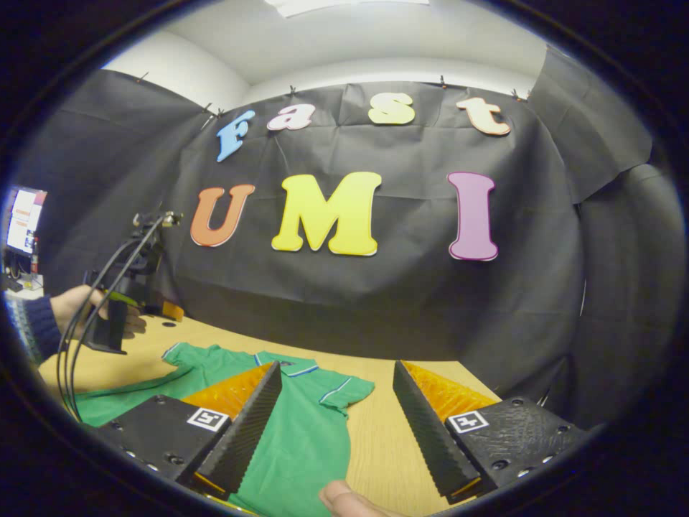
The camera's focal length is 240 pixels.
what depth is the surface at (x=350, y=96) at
About 82.7 centimeters

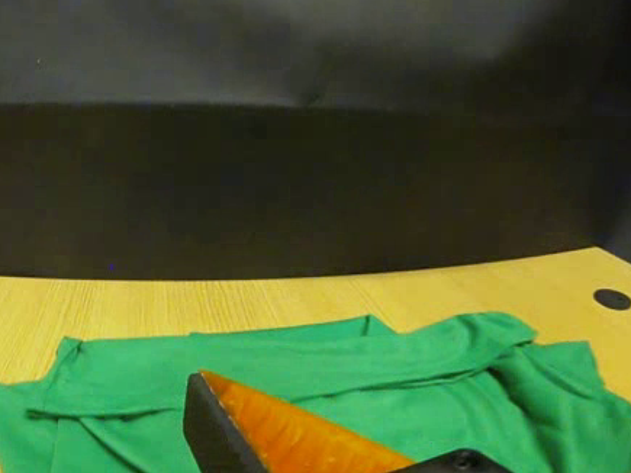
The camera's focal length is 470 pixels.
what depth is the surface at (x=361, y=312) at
About 38.9 centimeters

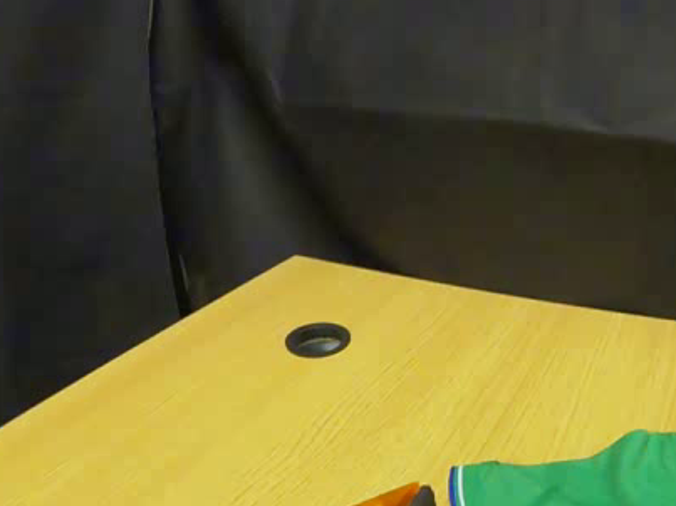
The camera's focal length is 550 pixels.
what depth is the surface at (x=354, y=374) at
About 40.8 centimeters

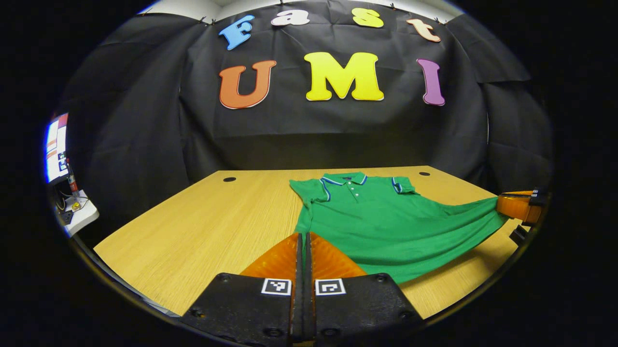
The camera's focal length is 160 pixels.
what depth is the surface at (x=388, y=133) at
About 62.3 centimeters

